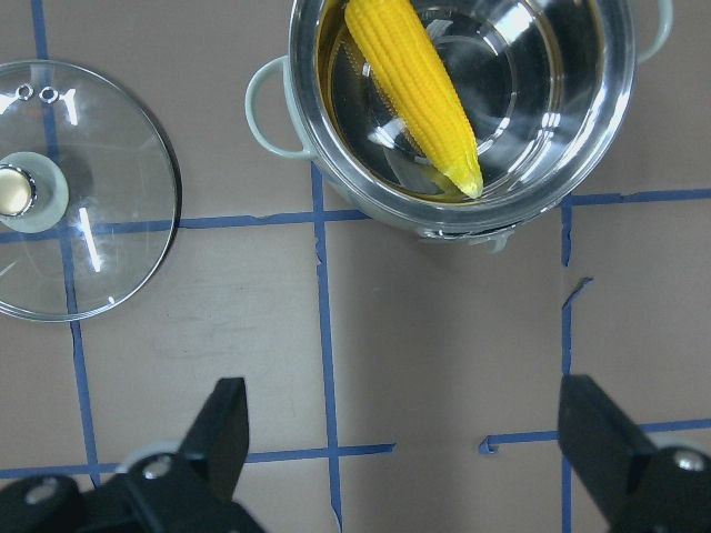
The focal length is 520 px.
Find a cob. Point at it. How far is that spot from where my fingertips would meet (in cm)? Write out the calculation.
Where the fingertips would meet: pixel (402, 390), depth ~ 15.9 cm
Cob: pixel (386, 28), depth ~ 39.1 cm
Ahead = object depth - fingertip depth = 39.1 - 15.9 = 23.2 cm
Right of the fingertips ~ 0.5 cm
Down from the fingertips ~ -21.7 cm
Total distance = sqrt(ahead**2 + right**2 + down**2) = sqrt(23.2**2 + 0.5**2 + (-21.7)**2) = 31.8 cm
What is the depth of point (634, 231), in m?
0.513
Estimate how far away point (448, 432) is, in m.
0.529
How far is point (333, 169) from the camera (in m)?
0.361
